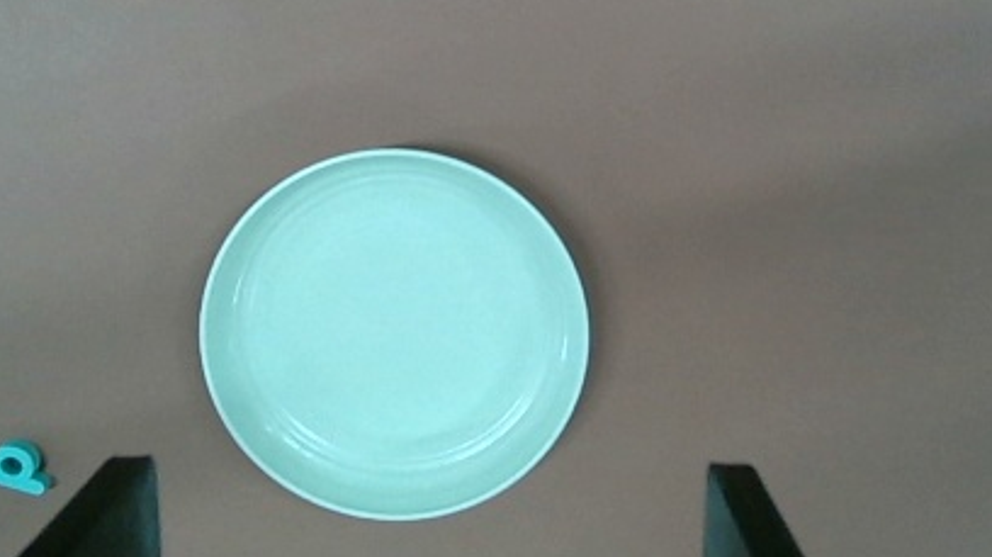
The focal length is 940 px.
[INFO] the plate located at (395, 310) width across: 19.8 cm
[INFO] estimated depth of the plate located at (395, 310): 49.9 cm
